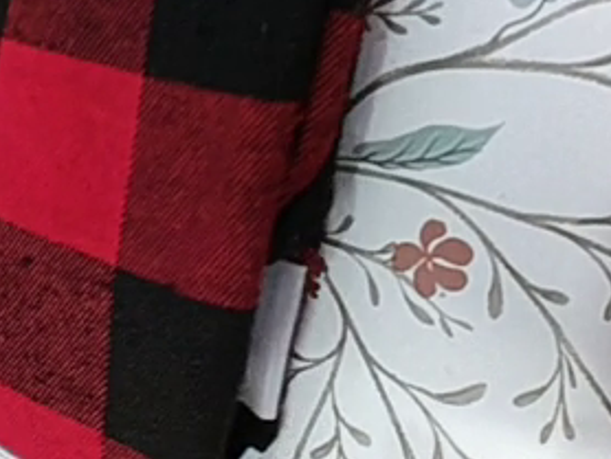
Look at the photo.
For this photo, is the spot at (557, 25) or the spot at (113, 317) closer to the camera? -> the spot at (557, 25)
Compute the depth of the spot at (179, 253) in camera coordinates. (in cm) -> Approximately 13.8 centimetres.
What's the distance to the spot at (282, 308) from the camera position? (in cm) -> Looks like 15.3 centimetres.
